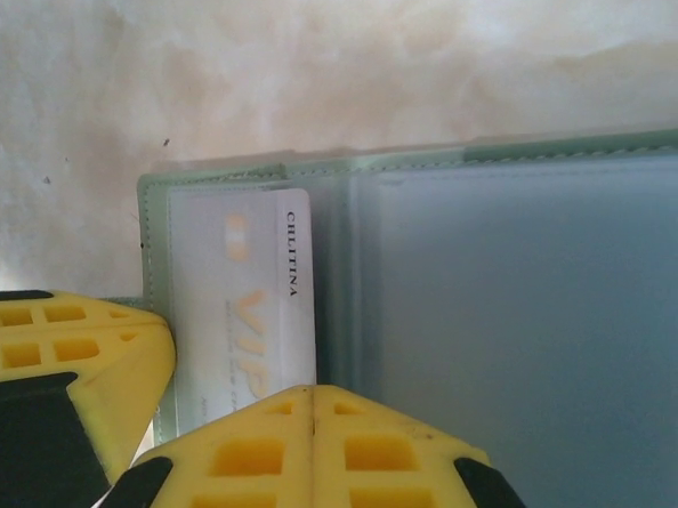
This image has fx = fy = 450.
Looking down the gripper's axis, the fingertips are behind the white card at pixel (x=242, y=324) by 0.027 meters.
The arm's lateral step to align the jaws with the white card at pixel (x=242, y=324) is 0.019 meters left.
